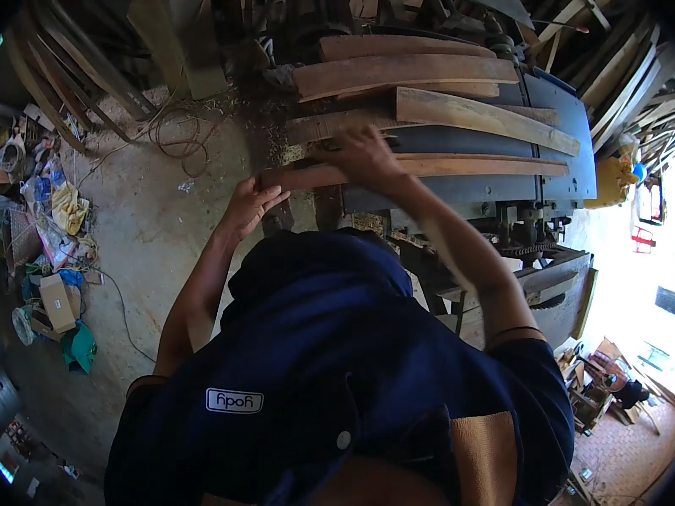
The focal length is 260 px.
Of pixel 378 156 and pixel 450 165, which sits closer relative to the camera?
pixel 378 156

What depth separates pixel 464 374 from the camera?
0.499ft

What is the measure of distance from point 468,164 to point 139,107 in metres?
1.577

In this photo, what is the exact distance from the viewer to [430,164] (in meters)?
0.470

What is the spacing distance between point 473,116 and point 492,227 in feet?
1.153

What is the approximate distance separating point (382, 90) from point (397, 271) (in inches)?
13.28

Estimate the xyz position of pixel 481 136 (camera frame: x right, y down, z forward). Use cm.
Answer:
(33.9, -27.4, 49.8)

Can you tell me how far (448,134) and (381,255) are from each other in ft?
1.042

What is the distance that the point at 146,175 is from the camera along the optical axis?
3.431 feet

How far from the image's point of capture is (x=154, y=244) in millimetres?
1127

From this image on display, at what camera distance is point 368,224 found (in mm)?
1272

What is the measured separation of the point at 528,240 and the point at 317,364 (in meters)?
0.866

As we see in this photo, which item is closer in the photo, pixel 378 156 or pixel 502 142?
pixel 378 156

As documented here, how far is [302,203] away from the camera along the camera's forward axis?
1.229 metres

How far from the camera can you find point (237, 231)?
1.284 ft

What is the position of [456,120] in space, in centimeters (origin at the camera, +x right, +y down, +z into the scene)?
(24.8, -27.4, 44.6)

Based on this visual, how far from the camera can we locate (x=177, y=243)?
1.150 metres

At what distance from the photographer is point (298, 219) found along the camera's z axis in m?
1.236

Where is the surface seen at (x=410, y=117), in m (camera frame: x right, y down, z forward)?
(0.138, -0.255, 0.428)

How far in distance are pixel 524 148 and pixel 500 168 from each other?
0.151m
